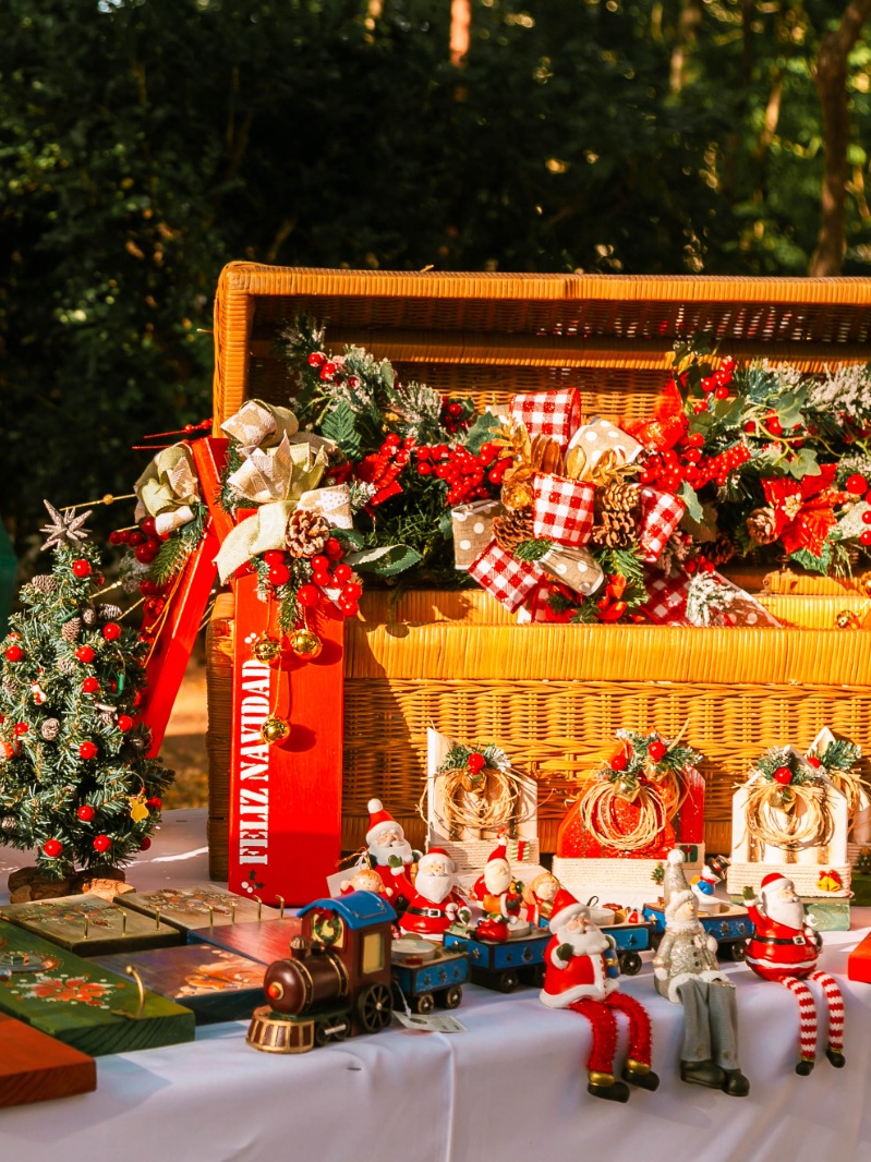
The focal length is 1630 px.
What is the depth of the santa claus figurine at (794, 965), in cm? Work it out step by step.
Opposite edges: (762, 878), (844, 1063)
Physical size ≈ 21.1 cm
Size in the image = √((844 - 762)² + (1063 - 878)²) = 202 px
Distance = focal length × physical size / size in the image = 1630 × 21.1 / 202 = 170.3 cm
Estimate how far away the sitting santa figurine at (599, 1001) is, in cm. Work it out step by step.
Opposite edges: (559, 891), (652, 1090)
Physical size ≈ 21.4 cm
Size in the image = √((652 - 559)² + (1090 - 891)²) = 220 px
Distance = focal length × physical size / size in the image = 1630 × 21.4 / 220 = 158.6 cm
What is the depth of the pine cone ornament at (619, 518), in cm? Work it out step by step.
Opposite edges: (616, 479), (616, 549)
Physical size ≈ 9.7 cm
Size in the image = 549 - 479 = 70 px
Distance = focal length × physical size / size in the image = 1630 × 9.7 / 70 = 225.9 cm
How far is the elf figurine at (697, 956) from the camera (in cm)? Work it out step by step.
Opposite edges: (669, 852), (736, 1095)
Physical size ≈ 25.0 cm
Size in the image = √((736 - 669)² + (1095 - 852)²) = 252 px
Distance = focal length × physical size / size in the image = 1630 × 25.0 / 252 = 161.7 cm
